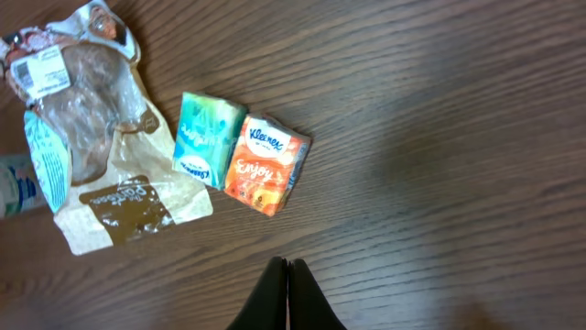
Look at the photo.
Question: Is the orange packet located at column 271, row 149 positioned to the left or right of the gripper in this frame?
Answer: left

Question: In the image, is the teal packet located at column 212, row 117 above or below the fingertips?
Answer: above

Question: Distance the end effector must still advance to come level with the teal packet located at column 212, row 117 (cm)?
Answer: 16.8

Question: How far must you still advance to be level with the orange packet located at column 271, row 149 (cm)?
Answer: 14.6

